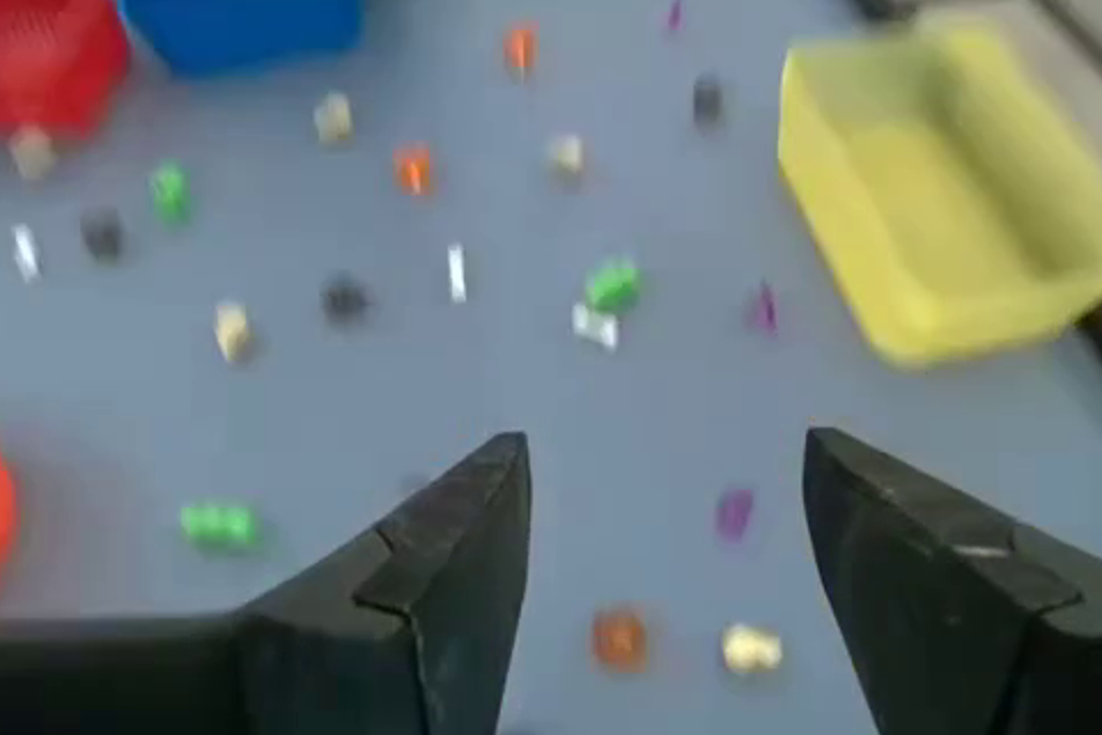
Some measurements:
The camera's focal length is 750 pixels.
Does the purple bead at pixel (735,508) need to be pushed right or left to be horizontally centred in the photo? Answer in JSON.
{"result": "left"}

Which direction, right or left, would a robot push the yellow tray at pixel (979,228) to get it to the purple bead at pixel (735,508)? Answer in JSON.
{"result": "left"}

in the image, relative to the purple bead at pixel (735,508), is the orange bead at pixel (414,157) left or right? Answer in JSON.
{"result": "left"}

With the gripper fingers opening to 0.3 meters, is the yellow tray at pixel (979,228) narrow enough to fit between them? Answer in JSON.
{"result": true}

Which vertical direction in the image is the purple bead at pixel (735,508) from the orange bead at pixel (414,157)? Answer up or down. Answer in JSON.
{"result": "down"}

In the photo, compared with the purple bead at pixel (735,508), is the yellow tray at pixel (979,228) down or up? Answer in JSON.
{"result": "up"}

